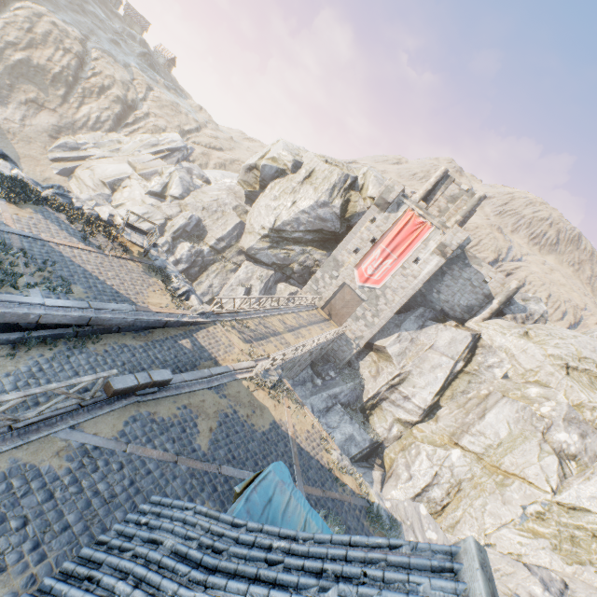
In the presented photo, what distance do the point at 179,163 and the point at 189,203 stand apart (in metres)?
8.60

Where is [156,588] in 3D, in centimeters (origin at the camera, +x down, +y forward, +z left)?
(270, 279, 133)

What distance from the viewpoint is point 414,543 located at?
2873 mm

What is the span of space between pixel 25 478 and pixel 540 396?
28396mm

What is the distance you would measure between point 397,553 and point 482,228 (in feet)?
253

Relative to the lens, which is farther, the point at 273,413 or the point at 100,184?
the point at 100,184

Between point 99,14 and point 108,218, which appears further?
point 99,14

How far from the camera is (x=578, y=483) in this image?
54.1 ft

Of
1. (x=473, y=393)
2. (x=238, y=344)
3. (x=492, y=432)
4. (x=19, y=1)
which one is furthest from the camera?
(x=19, y=1)

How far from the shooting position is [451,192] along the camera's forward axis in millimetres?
32594

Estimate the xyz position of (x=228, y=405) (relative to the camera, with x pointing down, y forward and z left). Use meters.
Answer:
(4.20, 11.74, 2.77)

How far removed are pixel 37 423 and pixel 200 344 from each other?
7298 millimetres

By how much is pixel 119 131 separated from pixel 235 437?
53110 mm

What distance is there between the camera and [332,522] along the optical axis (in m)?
10.5

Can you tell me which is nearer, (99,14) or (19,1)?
(19,1)

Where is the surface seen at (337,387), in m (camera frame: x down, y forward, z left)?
(8.56, 28.69, -3.72)

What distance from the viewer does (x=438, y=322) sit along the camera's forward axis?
30.3 m

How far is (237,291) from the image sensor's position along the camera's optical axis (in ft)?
110

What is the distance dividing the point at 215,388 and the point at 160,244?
85.7ft

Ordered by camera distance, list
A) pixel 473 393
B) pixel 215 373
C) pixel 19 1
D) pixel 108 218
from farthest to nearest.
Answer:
pixel 19 1
pixel 473 393
pixel 108 218
pixel 215 373

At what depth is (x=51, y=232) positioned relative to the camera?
12.9 metres

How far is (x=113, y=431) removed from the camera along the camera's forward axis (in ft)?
26.4

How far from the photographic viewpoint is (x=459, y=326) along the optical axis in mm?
29344
